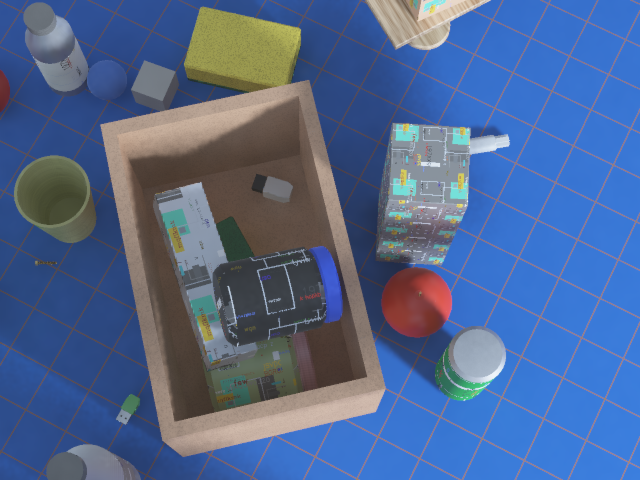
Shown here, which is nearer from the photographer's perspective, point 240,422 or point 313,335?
point 240,422

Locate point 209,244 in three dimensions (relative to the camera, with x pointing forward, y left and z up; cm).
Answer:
(110.9, 10.5, -0.4)

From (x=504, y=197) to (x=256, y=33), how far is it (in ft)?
1.048

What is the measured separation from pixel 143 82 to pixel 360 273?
30.8 centimetres

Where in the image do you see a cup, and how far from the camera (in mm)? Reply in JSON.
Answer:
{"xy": [56, 198], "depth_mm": 1239}

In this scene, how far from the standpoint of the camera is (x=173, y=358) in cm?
116.6

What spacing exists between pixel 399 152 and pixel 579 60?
1.180 ft

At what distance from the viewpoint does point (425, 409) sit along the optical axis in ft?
3.924

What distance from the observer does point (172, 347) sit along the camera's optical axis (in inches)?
46.61

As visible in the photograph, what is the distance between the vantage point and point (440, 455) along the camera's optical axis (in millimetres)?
1184

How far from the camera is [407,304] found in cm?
115.9

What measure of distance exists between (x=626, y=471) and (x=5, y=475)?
624 mm

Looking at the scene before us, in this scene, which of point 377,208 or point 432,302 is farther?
point 377,208

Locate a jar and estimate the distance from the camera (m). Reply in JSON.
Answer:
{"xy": [277, 294], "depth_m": 1.025}

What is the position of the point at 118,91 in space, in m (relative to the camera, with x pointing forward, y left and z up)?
(1.257, 0.216, 0.159)

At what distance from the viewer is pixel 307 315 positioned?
1.037 metres

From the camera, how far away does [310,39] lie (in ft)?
4.276

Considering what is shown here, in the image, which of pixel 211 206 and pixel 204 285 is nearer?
pixel 204 285

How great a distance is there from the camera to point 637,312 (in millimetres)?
1224
